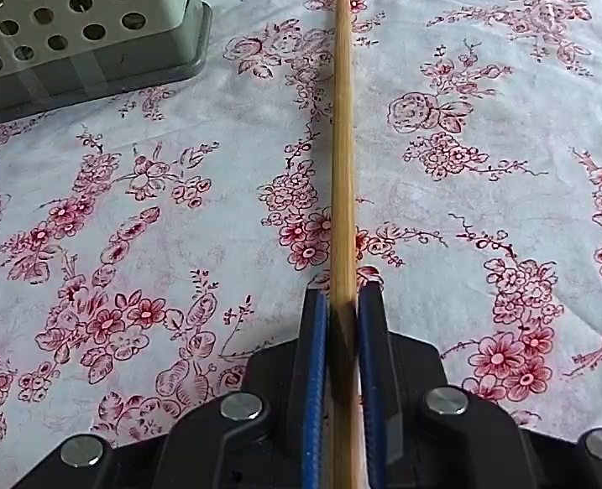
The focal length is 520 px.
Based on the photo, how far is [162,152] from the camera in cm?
18.2

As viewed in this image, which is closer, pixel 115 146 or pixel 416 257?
pixel 416 257

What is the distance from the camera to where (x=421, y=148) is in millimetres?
163

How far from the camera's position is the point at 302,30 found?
209 mm

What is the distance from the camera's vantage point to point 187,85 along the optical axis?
7.93 inches

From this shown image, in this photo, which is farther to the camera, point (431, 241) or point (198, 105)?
point (198, 105)

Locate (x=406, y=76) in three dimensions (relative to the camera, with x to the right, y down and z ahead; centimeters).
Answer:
(3.9, -6.2, 18.3)

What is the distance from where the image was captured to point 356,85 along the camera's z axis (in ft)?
0.606

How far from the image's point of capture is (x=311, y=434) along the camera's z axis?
0.080 metres

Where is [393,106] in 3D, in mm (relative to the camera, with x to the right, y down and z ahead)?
(32, -48, 175)

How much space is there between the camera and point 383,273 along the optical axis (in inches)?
5.49

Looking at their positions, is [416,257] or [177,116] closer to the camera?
[416,257]

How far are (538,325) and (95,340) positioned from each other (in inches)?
4.82

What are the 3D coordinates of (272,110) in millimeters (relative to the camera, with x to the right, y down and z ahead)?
(-11, -48, 184)

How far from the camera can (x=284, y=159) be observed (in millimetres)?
170

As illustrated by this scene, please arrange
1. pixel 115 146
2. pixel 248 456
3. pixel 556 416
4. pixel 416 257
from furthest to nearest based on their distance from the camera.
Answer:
pixel 115 146
pixel 416 257
pixel 556 416
pixel 248 456

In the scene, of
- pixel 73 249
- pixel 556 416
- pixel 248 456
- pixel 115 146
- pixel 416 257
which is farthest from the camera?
pixel 115 146

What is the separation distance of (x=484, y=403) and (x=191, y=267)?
0.097 metres

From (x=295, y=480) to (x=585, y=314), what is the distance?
90 millimetres

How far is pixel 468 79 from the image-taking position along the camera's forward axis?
0.177 metres

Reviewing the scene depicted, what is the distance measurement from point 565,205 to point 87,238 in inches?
5.98

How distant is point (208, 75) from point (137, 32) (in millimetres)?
35

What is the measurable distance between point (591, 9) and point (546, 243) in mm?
136
